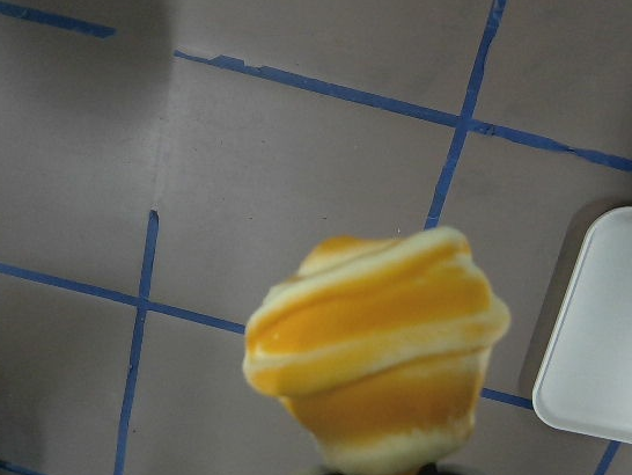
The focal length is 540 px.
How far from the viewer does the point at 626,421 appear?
0.50 meters

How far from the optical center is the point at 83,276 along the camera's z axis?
1.741ft

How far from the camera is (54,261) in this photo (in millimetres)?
530

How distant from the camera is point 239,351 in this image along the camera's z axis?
1.746 ft

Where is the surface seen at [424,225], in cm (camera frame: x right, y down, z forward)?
(9.6, -1.1, 47.5)

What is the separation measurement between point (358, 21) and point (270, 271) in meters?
0.23

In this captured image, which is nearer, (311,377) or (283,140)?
(311,377)

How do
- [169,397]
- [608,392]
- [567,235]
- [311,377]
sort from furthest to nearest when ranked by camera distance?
1. [169,397]
2. [608,392]
3. [567,235]
4. [311,377]

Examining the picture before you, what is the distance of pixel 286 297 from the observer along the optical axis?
116mm

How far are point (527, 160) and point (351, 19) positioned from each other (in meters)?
0.19

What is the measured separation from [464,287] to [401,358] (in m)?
0.02

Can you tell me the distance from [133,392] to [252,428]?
129mm

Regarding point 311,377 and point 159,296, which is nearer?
point 311,377

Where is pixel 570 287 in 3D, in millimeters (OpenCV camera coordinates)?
(226, 45, 470)

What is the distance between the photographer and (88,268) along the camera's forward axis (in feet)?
1.73

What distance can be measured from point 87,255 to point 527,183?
1.344 ft

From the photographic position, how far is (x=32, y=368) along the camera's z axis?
0.57 m

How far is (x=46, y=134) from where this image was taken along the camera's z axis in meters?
0.49

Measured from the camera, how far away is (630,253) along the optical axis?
45.7 cm

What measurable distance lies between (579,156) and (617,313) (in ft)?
0.49

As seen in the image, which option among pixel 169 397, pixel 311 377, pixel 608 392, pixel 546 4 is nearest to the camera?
pixel 311 377

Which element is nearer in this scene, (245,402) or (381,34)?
(381,34)

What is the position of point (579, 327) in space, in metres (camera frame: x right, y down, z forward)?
(0.241, 0.082, 0.481)
